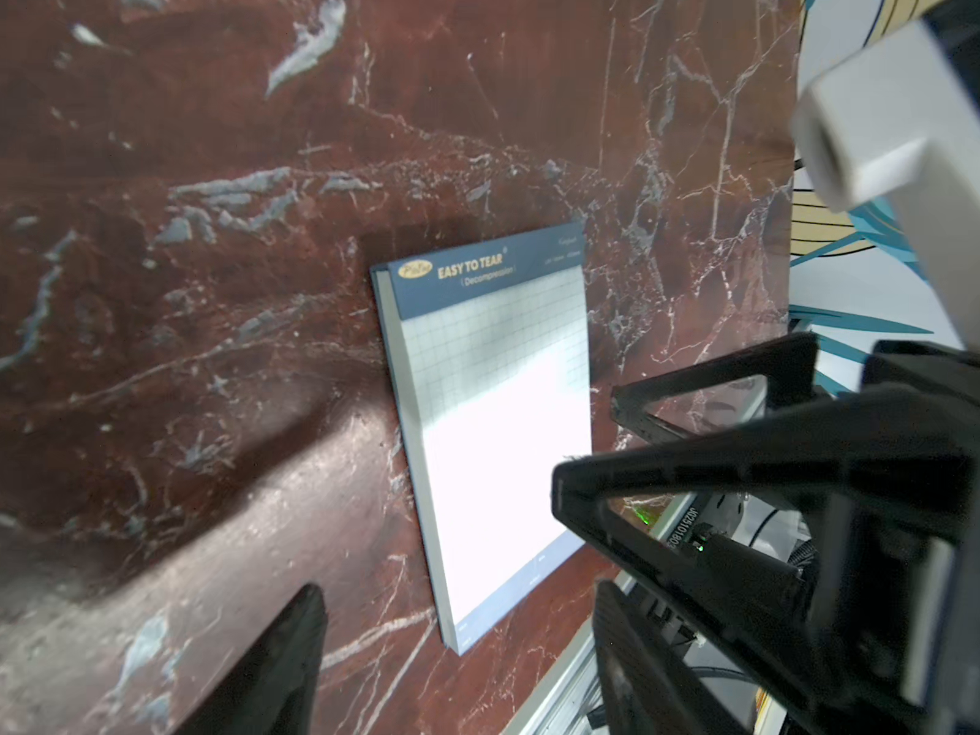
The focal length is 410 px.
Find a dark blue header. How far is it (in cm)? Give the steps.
Position in the image: (440, 279)
Edges: (477, 244), (490, 291)
Span in the image = sqrt((490 - 477)^2 + (291 - 244)^2) = 49 px
Physical span ≈ 1.6 cm
Distance from the camera = focal length * physical span / span in the image = 410 * 1.6 / 49 = 13.4 cm
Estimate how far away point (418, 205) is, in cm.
13.7
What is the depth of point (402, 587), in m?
0.157
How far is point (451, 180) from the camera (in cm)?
14.3
